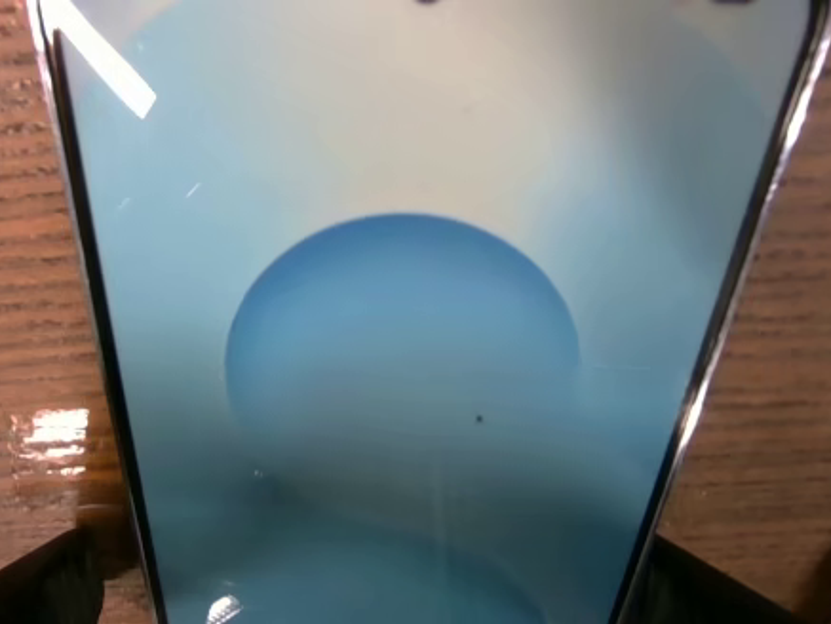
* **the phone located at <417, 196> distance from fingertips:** 6 cm
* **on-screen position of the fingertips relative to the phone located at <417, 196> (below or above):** below
